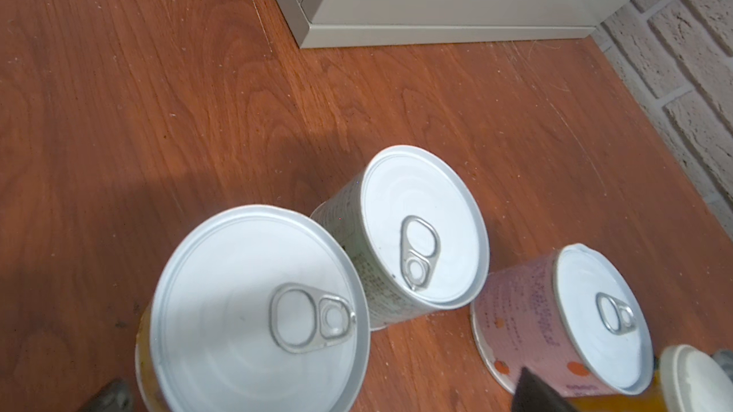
[request] Tell me the sideways offset of the short white-labelled can at pixel (405,220) relative to the end effector. Reply in plain English.
[reply] It's 1.5 inches right.
[request] i need the depth for the short white-labelled can at pixel (405,220)
Reply in plain English.
[reply] It's about 7.0 inches away.
